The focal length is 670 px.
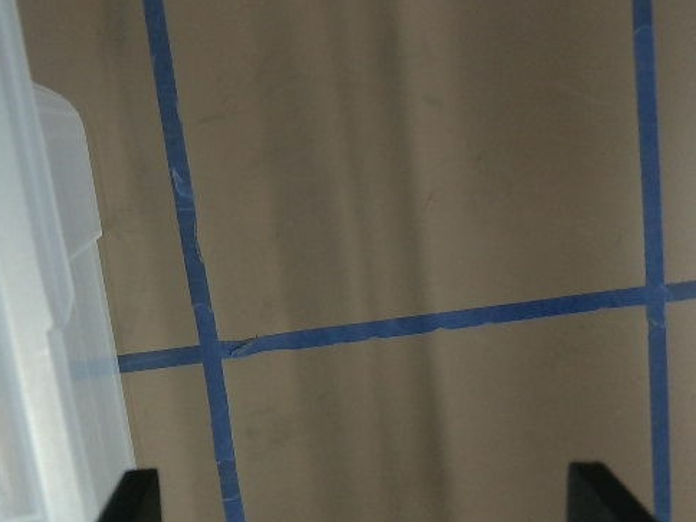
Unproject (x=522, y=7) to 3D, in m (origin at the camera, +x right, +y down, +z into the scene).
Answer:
(0.085, -0.124, 0.329)

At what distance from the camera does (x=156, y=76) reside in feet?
1.053

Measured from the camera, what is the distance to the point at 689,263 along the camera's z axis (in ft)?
1.190

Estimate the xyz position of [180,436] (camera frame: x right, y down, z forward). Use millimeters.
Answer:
(-90, 95, 360)

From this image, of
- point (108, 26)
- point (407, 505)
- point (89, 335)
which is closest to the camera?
point (108, 26)

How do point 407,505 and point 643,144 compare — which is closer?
point 643,144

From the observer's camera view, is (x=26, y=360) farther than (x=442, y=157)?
No

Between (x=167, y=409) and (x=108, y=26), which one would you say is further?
(x=167, y=409)

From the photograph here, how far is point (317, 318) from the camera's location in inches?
13.89

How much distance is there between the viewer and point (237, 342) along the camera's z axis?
35.2 cm

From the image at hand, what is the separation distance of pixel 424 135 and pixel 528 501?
0.211 m

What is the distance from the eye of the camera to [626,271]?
1.184ft

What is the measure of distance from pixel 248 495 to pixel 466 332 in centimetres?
14.9

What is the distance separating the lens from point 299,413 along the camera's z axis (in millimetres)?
363

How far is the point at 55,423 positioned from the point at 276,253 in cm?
16.3

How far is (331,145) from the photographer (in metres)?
0.335

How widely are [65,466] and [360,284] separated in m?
0.184

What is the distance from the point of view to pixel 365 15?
0.324 meters

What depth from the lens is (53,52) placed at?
0.314 meters

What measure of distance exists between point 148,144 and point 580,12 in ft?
0.731

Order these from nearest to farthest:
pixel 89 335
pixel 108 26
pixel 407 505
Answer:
pixel 108 26, pixel 89 335, pixel 407 505

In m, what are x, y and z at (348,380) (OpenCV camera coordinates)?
(0.000, 0.064, 0.361)

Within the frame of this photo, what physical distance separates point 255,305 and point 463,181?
12.5 centimetres
